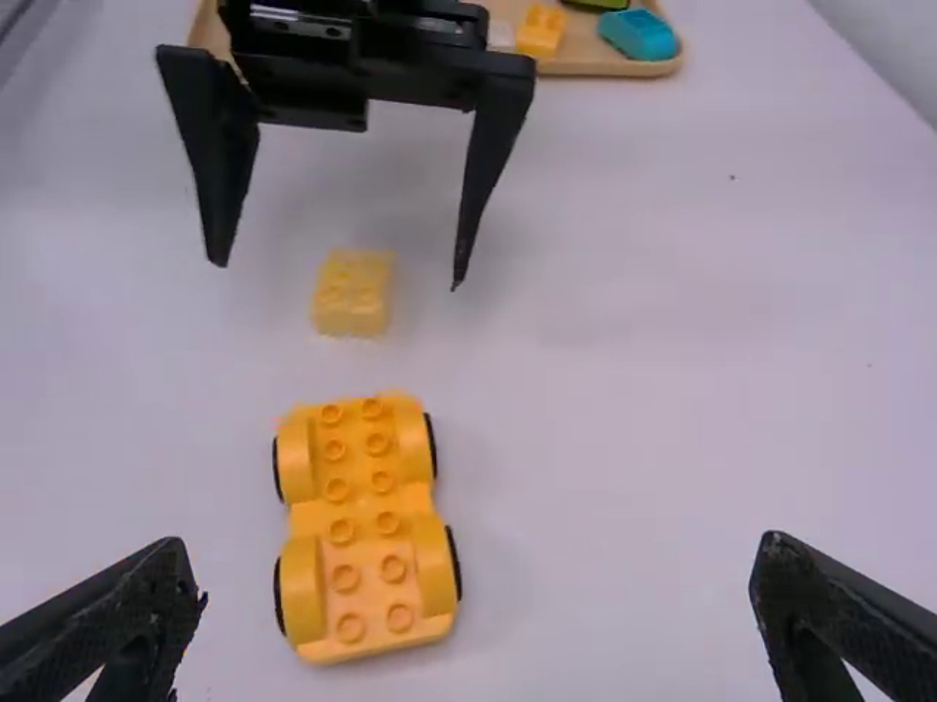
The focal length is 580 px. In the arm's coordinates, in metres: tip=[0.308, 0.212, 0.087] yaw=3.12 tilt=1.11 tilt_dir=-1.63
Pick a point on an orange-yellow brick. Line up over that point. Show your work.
Orange-yellow brick: pixel (540, 28)
Going straight down, the gripper lands at: (450, 685)
Error right in the image ≈ 0.060 m
Error up in the image ≈ 0.435 m
Image right, in the arm's axes = (cos(yaw), sin(yaw)) = (cos(3.12), sin(3.12)) = (-1.000, 0.022)
Image up, in the arm's axes = (-sin(yaw), cos(yaw)) = (-0.022, -1.000)
Move = error right * image right + error up * image up = 0.060 * (-1.000, 0.022) + 0.435 * (-0.022, -1.000) = (-0.070, -0.434) m
New position = tip + move = (0.308, 0.212) + (-0.070, -0.434) = (0.238, -0.222) m
Distance to move = sqrt((-0.070)^2 + (-0.434)^2) = 0.440 m
Already lined up (within 0.02 m)? 0.440 >= 0.02, so no
